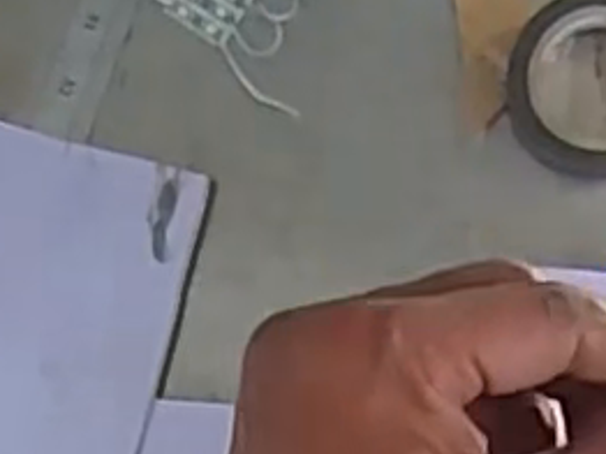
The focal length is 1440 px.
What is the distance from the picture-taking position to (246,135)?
51.0 centimetres

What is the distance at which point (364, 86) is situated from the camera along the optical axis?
50.4 centimetres

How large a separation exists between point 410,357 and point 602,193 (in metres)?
0.238

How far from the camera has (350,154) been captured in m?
0.504

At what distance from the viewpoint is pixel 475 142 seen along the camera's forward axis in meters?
0.500

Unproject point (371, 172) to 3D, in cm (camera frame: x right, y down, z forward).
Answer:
(2.4, -1.9, 50.2)

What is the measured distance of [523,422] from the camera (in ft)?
1.070

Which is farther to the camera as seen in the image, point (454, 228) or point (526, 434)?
point (454, 228)

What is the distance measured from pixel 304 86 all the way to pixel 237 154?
3.4cm

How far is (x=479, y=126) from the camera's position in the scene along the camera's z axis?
499 mm

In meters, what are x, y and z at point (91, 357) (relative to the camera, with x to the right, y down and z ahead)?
(-0.074, 0.046, 0.505)

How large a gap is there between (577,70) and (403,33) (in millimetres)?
61

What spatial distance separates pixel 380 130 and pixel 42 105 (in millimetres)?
123

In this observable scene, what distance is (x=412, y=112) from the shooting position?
1.649 ft

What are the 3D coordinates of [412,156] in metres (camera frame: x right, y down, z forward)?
(0.038, -0.025, 0.502)

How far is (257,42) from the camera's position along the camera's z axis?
0.511m

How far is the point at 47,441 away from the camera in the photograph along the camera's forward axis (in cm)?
50.8

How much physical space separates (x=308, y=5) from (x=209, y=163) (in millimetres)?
66

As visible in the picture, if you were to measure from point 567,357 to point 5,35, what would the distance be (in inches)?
11.97
